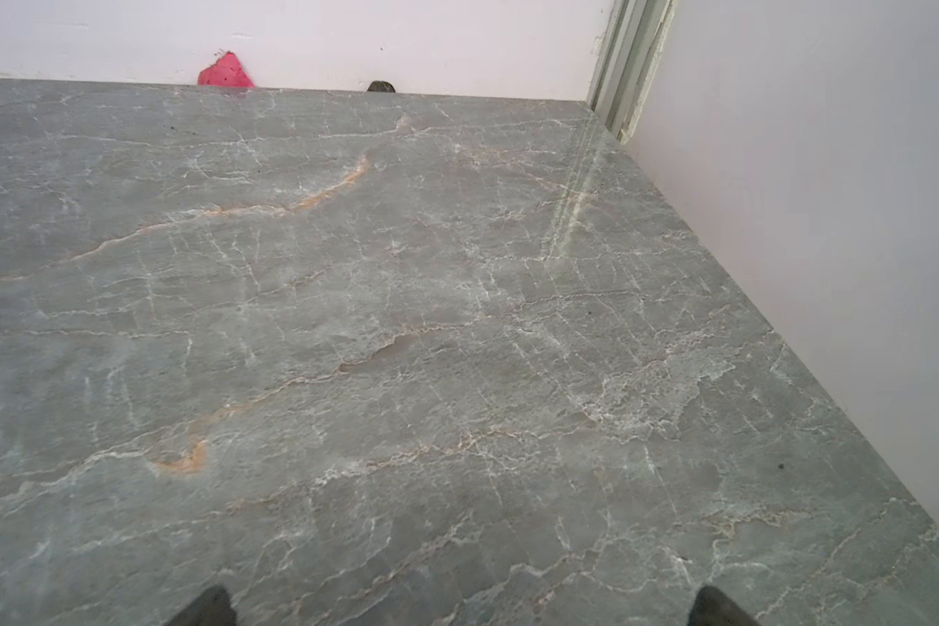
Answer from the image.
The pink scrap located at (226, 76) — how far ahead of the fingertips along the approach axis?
The pink scrap located at (226, 76) is 0.336 m ahead.

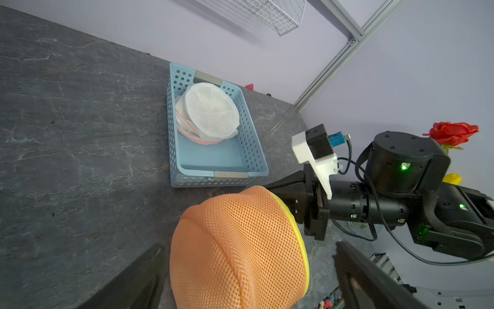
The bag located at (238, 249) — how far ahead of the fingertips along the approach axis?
The bag located at (238, 249) is 0.050 m ahead.

